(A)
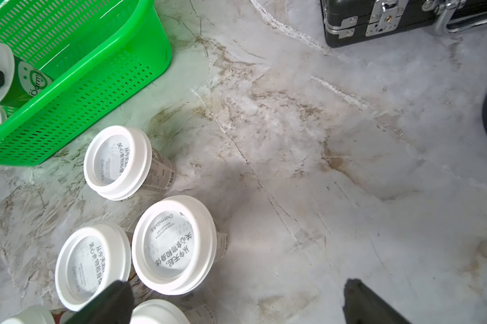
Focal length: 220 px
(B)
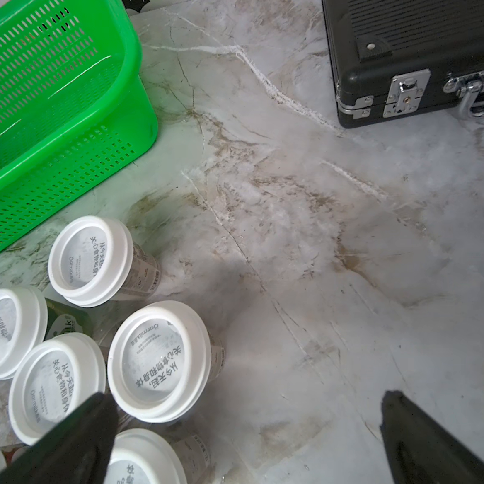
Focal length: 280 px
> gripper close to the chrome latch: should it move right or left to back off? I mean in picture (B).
Left
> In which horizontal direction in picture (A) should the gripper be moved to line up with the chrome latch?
Right
